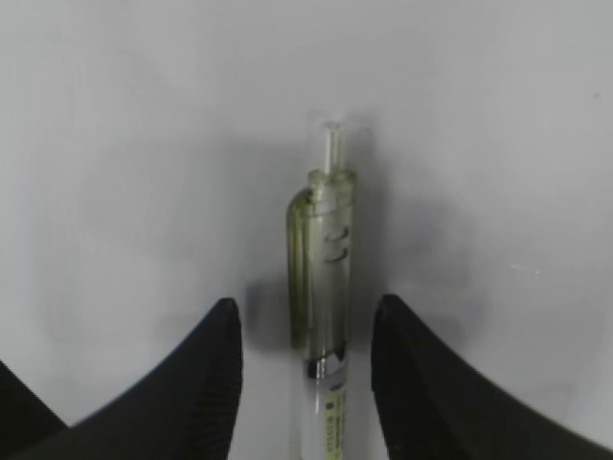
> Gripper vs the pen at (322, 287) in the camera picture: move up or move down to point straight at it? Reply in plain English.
For pointing at the pen at (322, 287), the required shift in the wrist image is up.
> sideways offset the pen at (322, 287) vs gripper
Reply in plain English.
The TCP must translate sideways to align with the pen at (322, 287), by 0.4 cm right.
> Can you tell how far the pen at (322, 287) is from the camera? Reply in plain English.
Judging by eye, the pen at (322, 287) is 10.9 cm from the camera.
